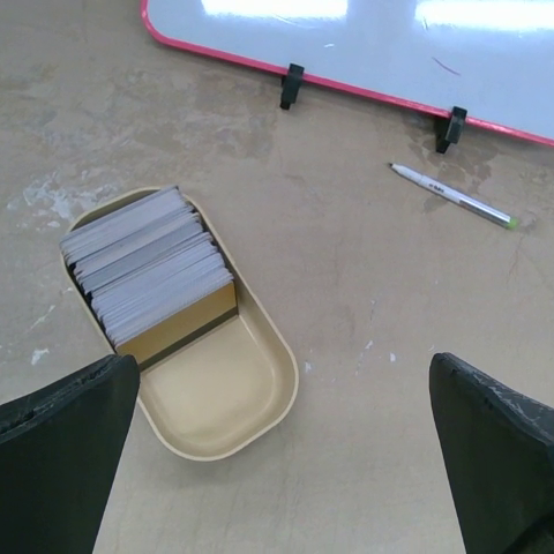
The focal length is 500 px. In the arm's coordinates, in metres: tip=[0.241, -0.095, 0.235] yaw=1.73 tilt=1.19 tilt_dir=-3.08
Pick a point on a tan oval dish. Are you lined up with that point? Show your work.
Tan oval dish: at (219, 389)
Spot straight below the gripper: (225, 421)
Offset right in the picture ≈ -0.005 m
Offset up in the picture ≈ 0.022 m
Picture right, in the arm's axes = (cos(yaw), sin(yaw)) = (cos(1.73), sin(1.73)) = (-0.159, 0.987)
Picture up, in the arm's axes = (-sin(yaw), cos(yaw)) = (-0.987, -0.159)
Move = offset right × picture right + offset up × picture up = -0.005 × (-0.159, 0.987) + 0.022 × (-0.987, -0.159) = (-0.021, -0.008) m
Target = tip + move = (0.241, -0.095) + (-0.021, -0.008) = (0.220, -0.103) m
Distance to move = √((-0.021)² + (-0.008)²) = 0.022 m
Lined up (within 0.02 m)? 0.022 ≥ 0.02, so no
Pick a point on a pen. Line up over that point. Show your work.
Pen: at (509, 222)
Spot straight below the gripper: (225, 421)
Offset right in the picture ≈ 0.251 m
Offset up in the picture ≈ 0.182 m
Picture right, in the arm's axes = (cos(yaw), sin(yaw)) = (cos(1.73), sin(1.73)) = (-0.159, 0.987)
Picture up, in the arm's axes = (-sin(yaw), cos(yaw)) = (-0.987, -0.159)
Move = offset right × picture right + offset up × picture up = 0.251 × (-0.159, 0.987) + 0.182 × (-0.987, -0.159) = (-0.220, 0.219) m
Target = tip + move = (0.241, -0.095) + (-0.220, 0.219) = (0.021, 0.124) m
Distance to move = √((-0.220)² + 0.219²) = 0.310 m
Lined up already (within 0.02 m)? 0.310 ≥ 0.02, so no
